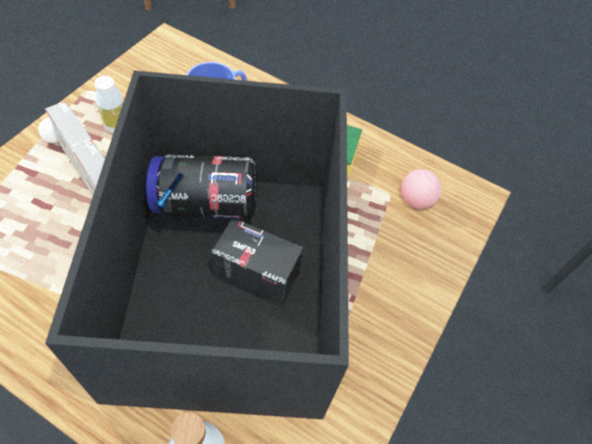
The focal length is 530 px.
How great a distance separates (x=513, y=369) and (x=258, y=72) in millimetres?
1162

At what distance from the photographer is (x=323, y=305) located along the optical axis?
73.6 cm

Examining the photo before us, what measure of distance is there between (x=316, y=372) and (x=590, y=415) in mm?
1348

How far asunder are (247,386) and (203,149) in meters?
0.41

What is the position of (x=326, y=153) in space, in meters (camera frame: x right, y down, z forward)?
(0.049, -0.110, 0.856)

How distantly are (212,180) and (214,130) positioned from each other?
125mm

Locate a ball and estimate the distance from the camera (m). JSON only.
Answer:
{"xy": [420, 189], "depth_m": 0.873}

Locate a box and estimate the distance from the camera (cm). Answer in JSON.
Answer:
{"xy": [256, 262], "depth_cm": 74.8}

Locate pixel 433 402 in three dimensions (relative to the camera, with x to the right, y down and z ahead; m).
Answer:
(0.393, 0.516, 1.525)

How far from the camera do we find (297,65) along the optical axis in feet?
7.50

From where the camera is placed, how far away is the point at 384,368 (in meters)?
0.76

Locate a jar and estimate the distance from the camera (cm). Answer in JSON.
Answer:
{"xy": [203, 186], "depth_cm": 73.3}

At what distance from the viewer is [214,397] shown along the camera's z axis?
65.1 centimetres

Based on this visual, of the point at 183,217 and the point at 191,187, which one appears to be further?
the point at 183,217

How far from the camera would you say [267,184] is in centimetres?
92.4

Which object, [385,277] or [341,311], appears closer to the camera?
[341,311]

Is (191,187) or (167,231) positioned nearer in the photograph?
(191,187)

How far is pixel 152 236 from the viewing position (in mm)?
849

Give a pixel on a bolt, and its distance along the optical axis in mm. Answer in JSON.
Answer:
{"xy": [169, 192], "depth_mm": 720}

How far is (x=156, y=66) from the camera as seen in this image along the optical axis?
1.07 metres

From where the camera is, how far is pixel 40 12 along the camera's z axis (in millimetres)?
2353
